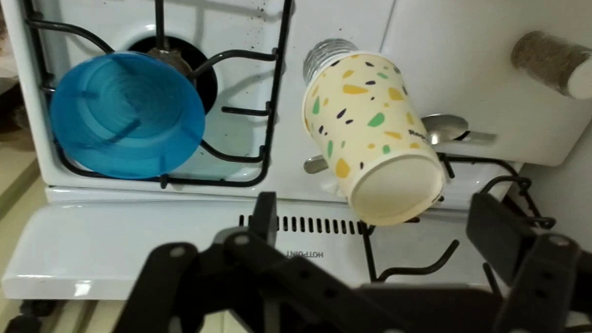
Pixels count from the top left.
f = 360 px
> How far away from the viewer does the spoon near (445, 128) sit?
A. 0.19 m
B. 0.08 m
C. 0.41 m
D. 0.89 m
C
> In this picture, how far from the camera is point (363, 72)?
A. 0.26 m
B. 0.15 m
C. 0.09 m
A
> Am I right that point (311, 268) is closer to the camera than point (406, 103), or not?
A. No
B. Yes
B
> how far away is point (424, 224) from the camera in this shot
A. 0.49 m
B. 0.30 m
A
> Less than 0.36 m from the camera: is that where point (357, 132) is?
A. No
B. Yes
B
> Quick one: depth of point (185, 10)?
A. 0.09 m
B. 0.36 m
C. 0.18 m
B
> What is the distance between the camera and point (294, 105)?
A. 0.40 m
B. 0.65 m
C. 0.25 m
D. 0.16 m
A
